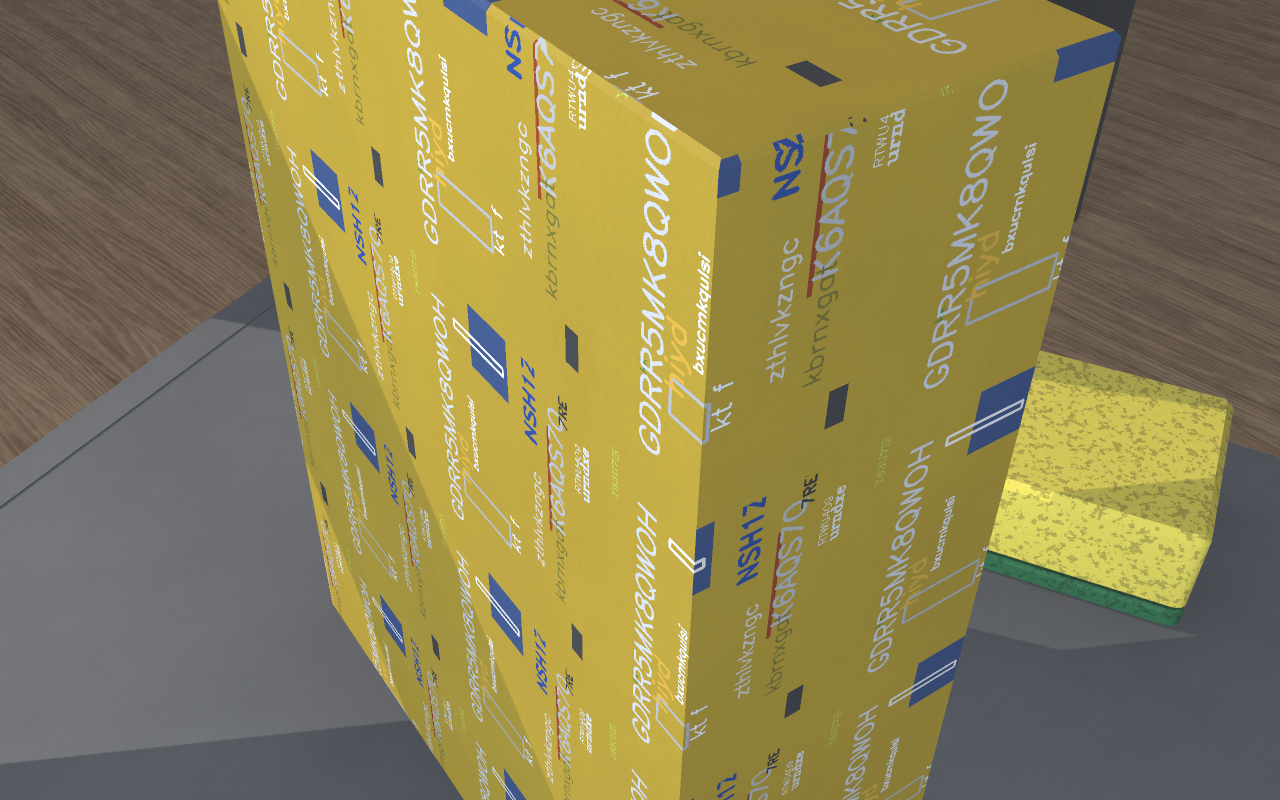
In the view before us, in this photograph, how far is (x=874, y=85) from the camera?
0.451 ft

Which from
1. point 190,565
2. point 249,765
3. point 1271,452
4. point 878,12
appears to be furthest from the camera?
point 1271,452

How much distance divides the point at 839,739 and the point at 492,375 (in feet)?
0.265

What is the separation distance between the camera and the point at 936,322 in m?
0.160

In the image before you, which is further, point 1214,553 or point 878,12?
point 1214,553

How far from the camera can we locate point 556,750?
228 mm

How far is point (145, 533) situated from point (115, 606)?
2.7 centimetres

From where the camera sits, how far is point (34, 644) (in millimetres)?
331

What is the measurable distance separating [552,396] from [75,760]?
7.68 inches

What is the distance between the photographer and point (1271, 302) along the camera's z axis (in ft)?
8.752

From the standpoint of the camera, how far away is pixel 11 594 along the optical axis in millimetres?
344

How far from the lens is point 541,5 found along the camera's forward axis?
0.501 feet

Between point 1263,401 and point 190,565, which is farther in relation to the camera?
point 1263,401

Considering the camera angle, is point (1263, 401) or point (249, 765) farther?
point (1263, 401)

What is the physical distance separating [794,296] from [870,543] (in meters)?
0.052

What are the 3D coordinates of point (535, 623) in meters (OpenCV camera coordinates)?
(-0.017, 0.037, 0.214)

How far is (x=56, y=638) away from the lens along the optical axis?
1.092 ft

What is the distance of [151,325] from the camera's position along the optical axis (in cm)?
253.6

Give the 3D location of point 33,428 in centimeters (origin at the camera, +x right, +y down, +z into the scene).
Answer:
(-106.4, 5.0, 229.1)

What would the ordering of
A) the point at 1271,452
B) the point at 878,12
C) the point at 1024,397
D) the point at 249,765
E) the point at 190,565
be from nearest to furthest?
the point at 878,12 → the point at 1024,397 → the point at 249,765 → the point at 190,565 → the point at 1271,452

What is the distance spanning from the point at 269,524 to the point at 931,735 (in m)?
0.208

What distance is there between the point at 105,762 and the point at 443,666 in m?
0.094

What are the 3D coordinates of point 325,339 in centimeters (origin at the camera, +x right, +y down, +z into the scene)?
(-6.2, -1.2, 26.0)
